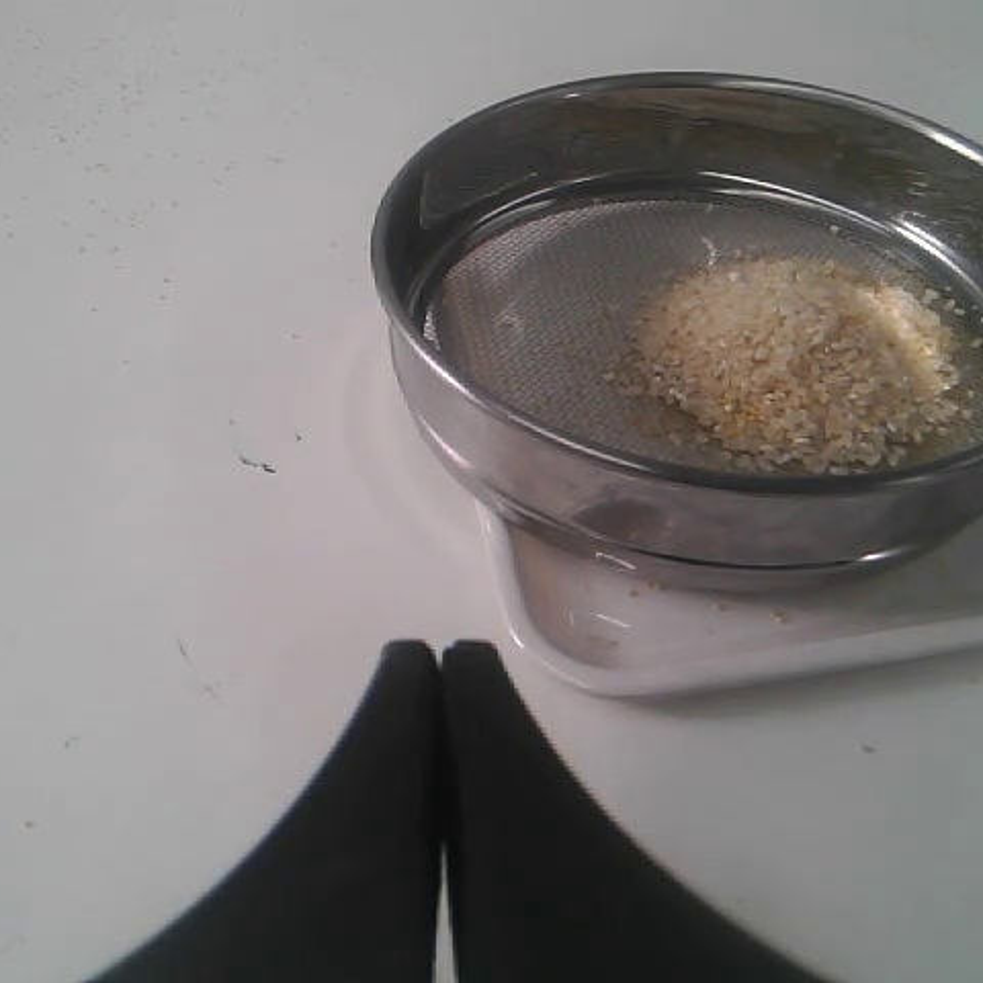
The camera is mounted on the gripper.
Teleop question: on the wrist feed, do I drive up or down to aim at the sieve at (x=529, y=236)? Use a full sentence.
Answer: From the wrist cam's viewpoint, getting the tool on the sieve means going up.
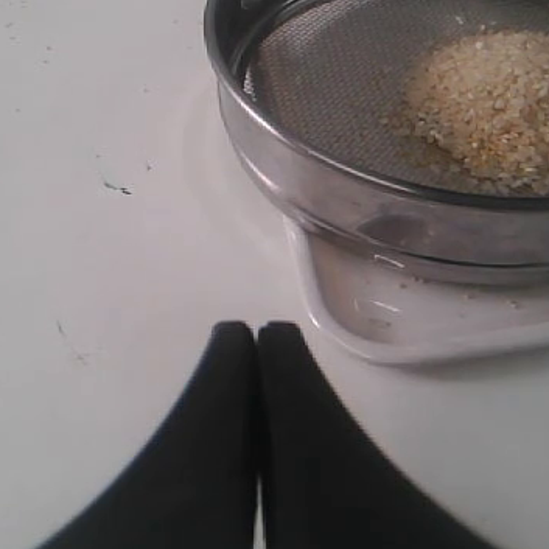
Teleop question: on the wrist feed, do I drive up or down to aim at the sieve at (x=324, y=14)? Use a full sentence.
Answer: From the wrist cam's viewpoint, getting the tool on the sieve means going up.
